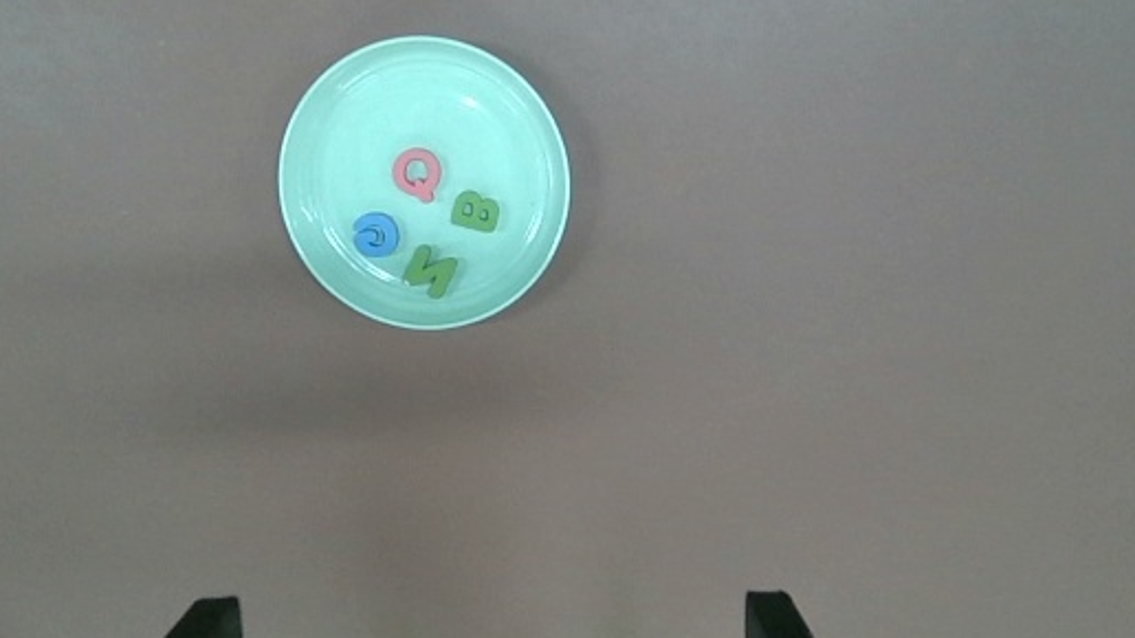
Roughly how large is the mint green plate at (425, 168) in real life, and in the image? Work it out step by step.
Actual size ≈ 19.8 cm
Opposite edges: (424, 38), (424, 328)
Size in the image = 328 - 38 = 290 px
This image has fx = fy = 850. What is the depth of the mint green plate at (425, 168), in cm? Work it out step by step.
Depth = focal length * actual size / size in the image = 850 * 19.8 / 290 = 58.0 cm
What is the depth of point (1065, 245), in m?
0.599
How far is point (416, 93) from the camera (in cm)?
58.3
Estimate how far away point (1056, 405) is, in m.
0.627
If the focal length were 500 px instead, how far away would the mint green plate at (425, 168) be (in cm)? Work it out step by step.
Depth = focal length * actual size / size in the image = 500 * 19.8 / 290 = 34.1 cm
